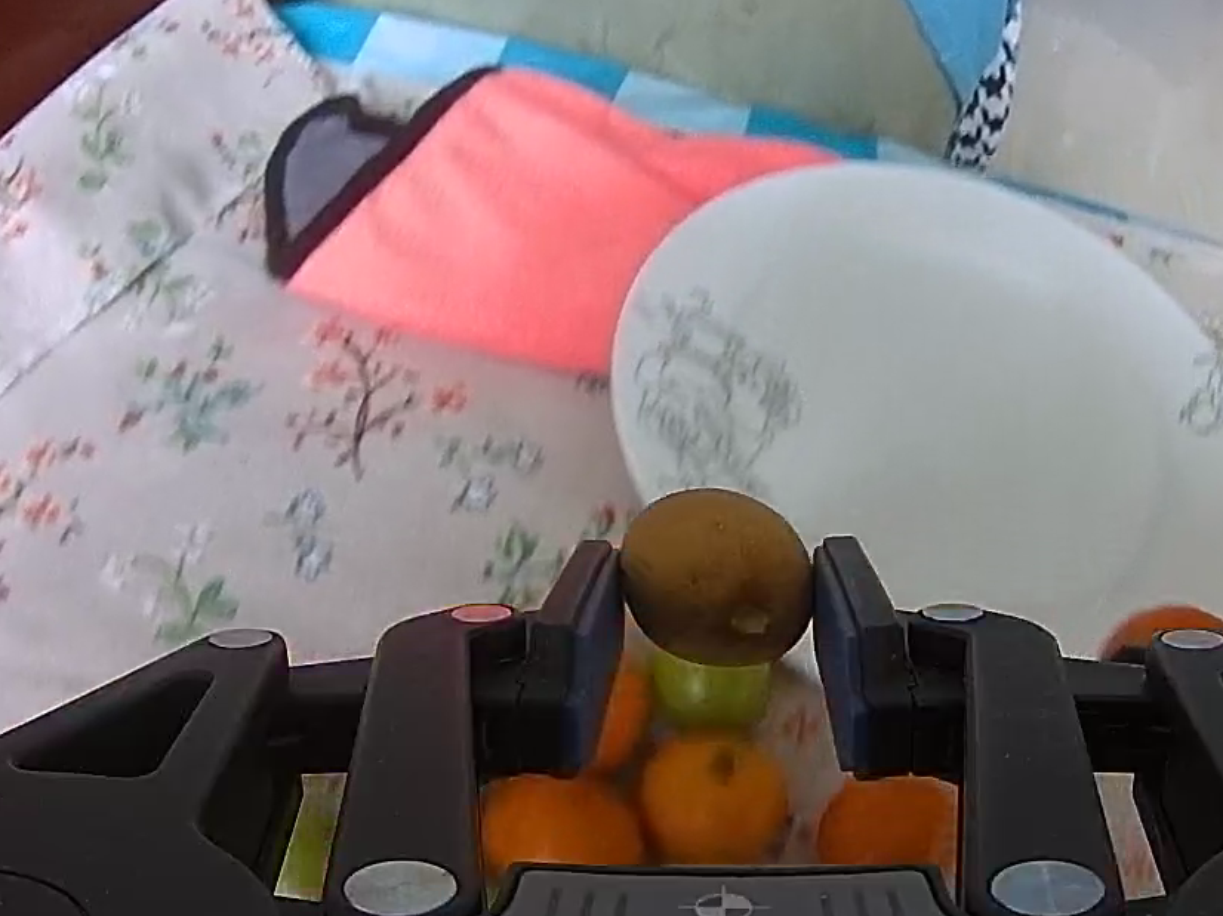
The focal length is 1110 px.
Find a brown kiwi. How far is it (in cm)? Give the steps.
Position in the image: (721, 583)
Edges: (716, 490), (716, 665)
Size in the image = 665 − 490 = 175 px
Actual size ≈ 2.3 cm
Depth = focal length × actual size / size in the image = 1110 × 2.3 / 175 = 14.6 cm
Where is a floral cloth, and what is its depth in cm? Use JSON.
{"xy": [55, 443], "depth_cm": 26.7}
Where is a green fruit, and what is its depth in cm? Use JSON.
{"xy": [696, 697], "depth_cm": 22.8}
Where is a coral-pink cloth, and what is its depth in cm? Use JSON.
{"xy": [507, 236], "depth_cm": 33.0}
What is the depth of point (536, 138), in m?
0.357
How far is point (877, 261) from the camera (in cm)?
36.4
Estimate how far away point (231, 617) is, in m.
0.242
